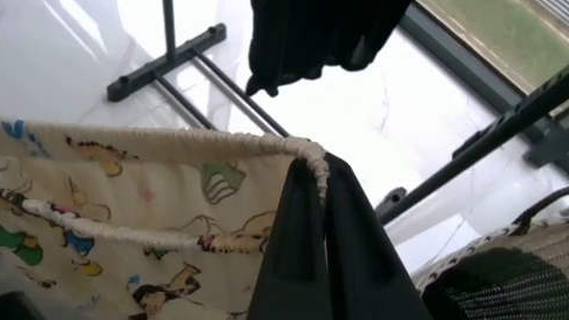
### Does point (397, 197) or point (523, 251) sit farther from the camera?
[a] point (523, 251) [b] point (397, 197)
b

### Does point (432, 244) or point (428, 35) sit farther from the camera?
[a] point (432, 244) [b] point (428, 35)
b

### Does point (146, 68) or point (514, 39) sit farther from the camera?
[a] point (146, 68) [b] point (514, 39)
b

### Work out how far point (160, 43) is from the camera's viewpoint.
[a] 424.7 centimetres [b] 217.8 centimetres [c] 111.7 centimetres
c

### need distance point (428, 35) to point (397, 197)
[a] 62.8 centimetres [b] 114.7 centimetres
a

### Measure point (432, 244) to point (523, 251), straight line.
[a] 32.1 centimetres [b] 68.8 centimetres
a

